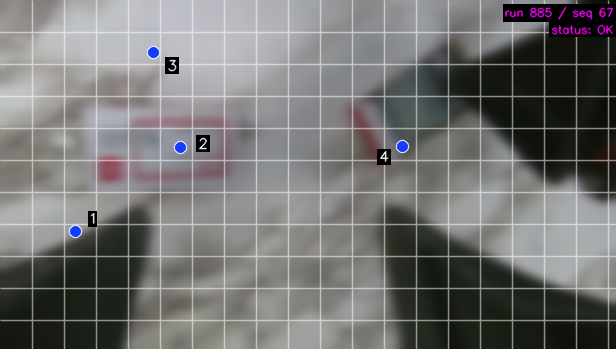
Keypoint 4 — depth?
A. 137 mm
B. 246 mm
B
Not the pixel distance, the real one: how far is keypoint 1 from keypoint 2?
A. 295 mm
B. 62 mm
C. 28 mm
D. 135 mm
B
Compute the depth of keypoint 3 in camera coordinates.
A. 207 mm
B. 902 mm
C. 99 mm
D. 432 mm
A
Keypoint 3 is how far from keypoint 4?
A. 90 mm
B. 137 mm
B
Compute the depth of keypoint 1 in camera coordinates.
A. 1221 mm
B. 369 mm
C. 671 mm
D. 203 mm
D
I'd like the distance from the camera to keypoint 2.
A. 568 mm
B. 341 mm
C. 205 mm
C
